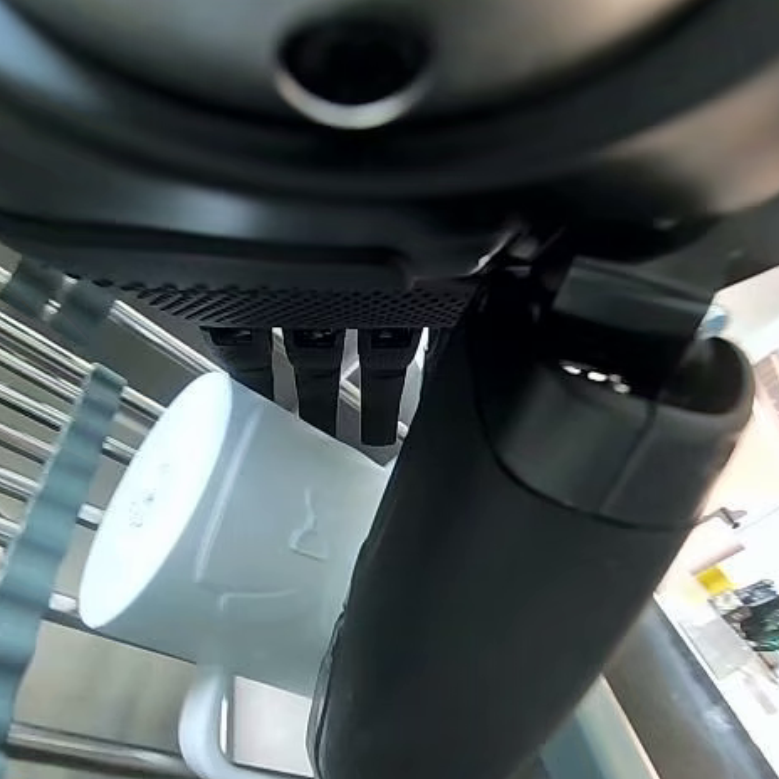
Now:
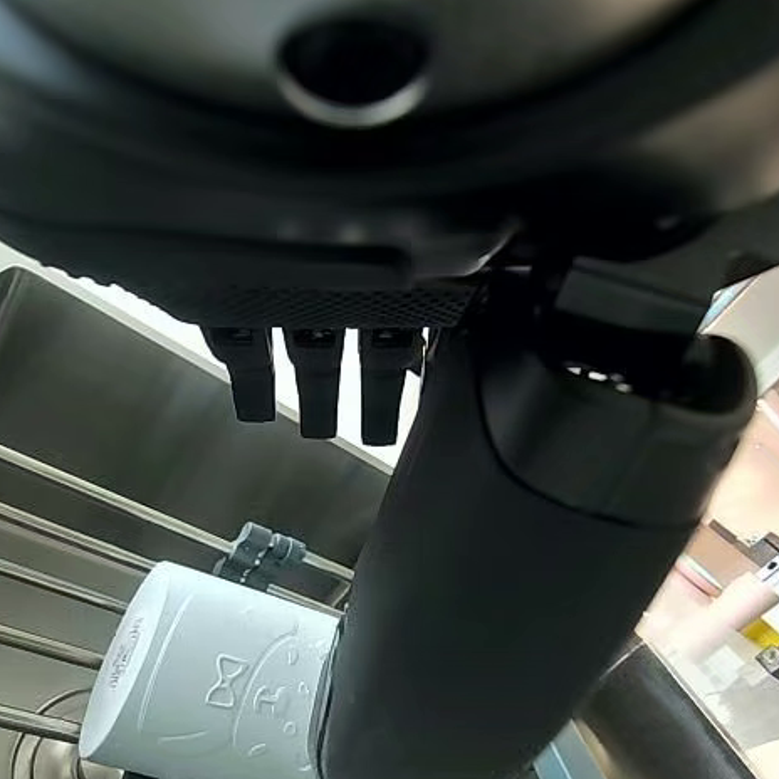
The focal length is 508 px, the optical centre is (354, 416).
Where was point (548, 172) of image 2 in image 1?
on the gripper
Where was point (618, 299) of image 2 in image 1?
on the gripper
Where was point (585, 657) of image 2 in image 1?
on the gripper
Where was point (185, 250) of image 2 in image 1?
on the gripper
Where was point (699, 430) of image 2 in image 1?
on the gripper
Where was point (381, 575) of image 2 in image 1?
on the gripper
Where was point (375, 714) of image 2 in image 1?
on the gripper
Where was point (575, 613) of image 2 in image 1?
on the gripper
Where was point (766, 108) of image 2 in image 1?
on the gripper
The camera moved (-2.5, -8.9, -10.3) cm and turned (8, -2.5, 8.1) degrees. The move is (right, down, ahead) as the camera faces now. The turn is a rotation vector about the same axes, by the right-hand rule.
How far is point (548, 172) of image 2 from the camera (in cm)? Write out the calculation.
In image 1: it moves with the camera, so can't triangulate
Depth by eye ≈ 4.9 cm
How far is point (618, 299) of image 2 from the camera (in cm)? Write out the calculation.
In image 1: it moves with the camera, so can't triangulate
Depth by eye ≈ 5.8 cm
